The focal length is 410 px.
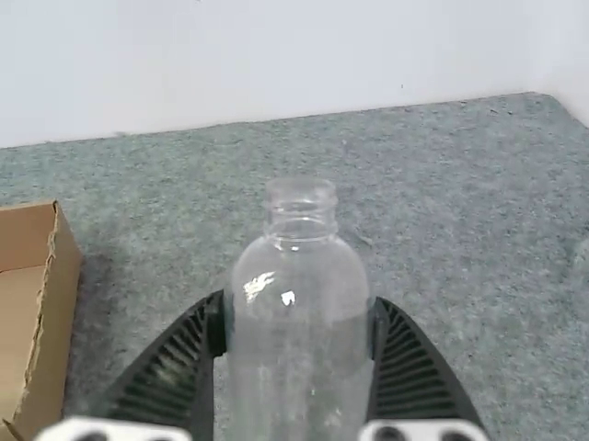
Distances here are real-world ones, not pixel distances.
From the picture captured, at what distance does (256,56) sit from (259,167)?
0.366ft

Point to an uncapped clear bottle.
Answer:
(296, 266)

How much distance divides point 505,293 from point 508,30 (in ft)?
1.019

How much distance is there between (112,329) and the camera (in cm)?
25.4

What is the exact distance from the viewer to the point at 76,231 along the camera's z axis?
0.312 m

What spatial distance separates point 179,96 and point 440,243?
279mm

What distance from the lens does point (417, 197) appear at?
0.351 meters

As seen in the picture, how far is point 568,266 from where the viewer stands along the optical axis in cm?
29.9

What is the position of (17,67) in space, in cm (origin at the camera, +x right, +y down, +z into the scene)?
(-25.0, -13.5, 36.3)

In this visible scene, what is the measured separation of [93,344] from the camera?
24.6 centimetres

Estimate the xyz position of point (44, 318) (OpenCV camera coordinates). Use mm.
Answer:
(-130, 49, 209)

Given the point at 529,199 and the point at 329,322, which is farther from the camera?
the point at 529,199

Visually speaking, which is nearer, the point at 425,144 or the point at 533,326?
the point at 533,326

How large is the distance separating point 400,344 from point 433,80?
1.367 ft

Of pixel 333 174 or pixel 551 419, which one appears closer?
pixel 551 419

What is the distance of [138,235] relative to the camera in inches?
12.24

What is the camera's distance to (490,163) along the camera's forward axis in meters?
0.391

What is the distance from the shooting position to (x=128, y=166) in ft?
1.224
